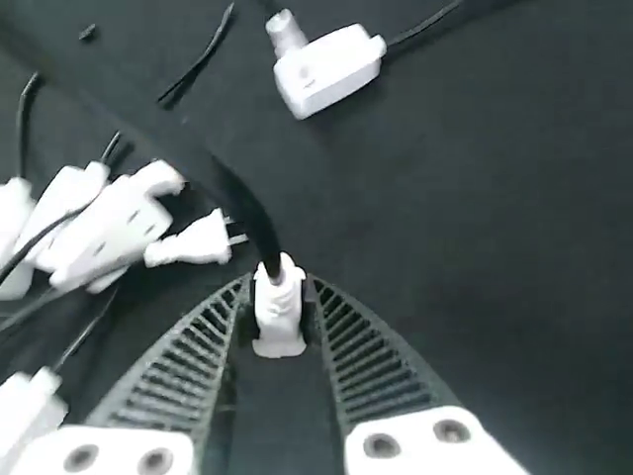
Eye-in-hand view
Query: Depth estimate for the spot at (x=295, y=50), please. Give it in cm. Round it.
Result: around 23 cm
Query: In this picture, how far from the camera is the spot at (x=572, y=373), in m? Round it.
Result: around 0.19 m
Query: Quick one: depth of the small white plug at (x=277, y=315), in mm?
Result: around 122 mm
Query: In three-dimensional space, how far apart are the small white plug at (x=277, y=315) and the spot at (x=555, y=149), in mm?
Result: around 177 mm
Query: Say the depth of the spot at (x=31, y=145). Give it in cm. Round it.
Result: around 26 cm
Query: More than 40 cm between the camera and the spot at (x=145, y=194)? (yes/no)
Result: no
